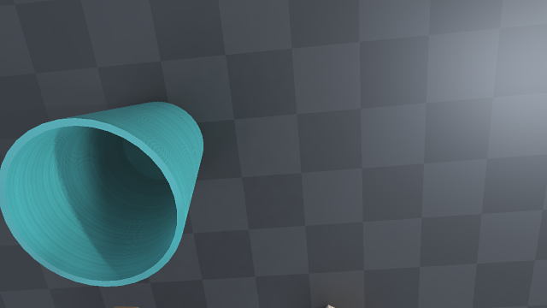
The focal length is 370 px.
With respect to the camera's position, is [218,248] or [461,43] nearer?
[461,43]

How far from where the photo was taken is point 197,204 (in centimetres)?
25.6

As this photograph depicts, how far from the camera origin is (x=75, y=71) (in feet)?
0.750

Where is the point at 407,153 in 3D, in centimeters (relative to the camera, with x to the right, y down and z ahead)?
(8.7, 0.0, 23.9)

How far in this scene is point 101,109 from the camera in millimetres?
236

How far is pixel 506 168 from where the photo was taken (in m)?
0.240

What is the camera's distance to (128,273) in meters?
0.168

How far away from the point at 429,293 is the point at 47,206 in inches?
10.08

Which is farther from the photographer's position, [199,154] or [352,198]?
[352,198]

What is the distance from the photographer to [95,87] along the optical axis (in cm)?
23.1

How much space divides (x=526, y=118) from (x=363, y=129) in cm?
10.0

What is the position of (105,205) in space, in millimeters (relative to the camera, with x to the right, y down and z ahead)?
(-94, 29, 207)

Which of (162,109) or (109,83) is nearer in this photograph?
(162,109)

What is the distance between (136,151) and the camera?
0.788ft

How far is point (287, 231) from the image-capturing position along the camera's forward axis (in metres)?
0.261

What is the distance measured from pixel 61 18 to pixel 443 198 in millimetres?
265

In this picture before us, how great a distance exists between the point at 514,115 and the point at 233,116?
174mm
